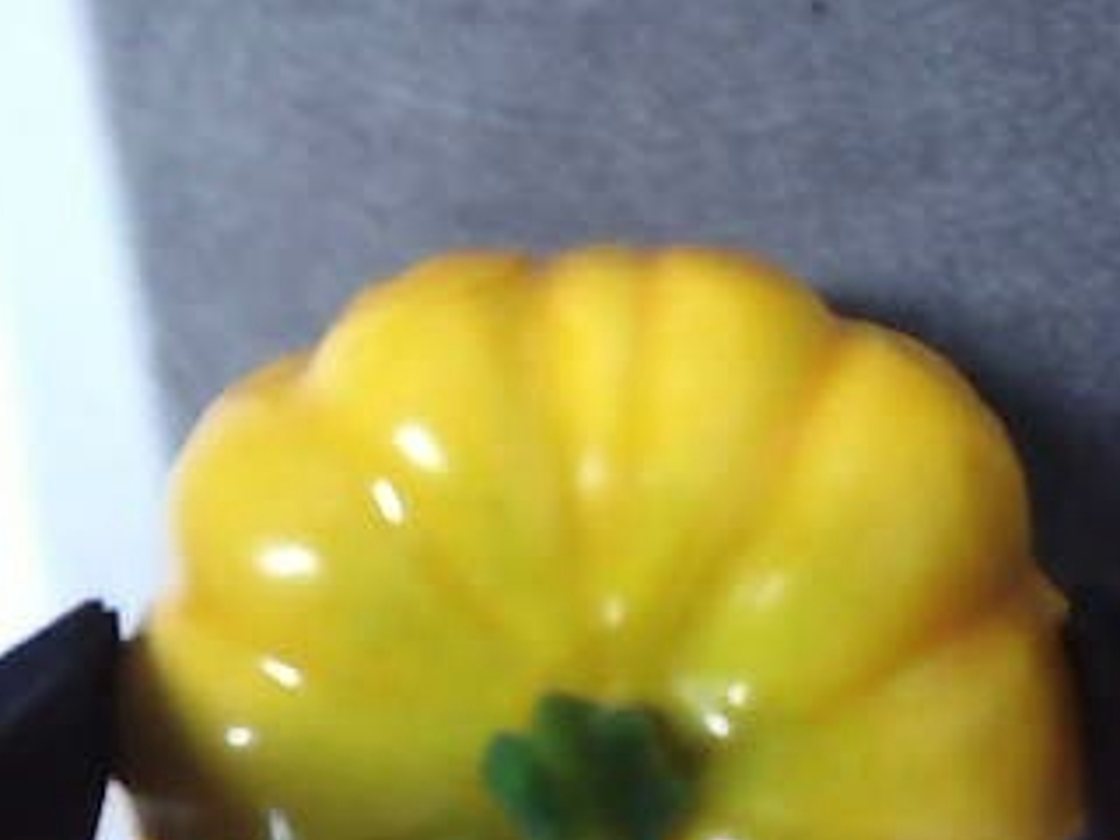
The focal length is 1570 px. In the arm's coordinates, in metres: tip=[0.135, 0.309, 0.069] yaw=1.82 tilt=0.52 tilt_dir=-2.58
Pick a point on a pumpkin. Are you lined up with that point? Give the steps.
Pumpkin: at (603, 645)
Where the gripper would land: (600, 650)
Gap right in the picture ≈ 0.003 m
Gap up in the picture ≈ 0.002 m
Picture right, in the arm's axes = (cos(yaw), sin(yaw)) = (cos(1.82), sin(1.82)) = (-0.247, 0.969)
Picture up, in the arm's axes = (-sin(yaw), cos(yaw)) = (-0.969, -0.247)
Move = gap right · picture right + gap up · picture up = 0.003 · (-0.247, 0.969) + 0.002 · (-0.969, -0.247) = (-0.003, 0.002) m
Target = tip + move = (0.135, 0.309) + (-0.003, 0.002) = (0.132, 0.311) m
Length of the move = √((-0.003)² + 0.002²) = 0.004 m
Lined up (within 0.02 m)? 0.004 < 0.02, so yes
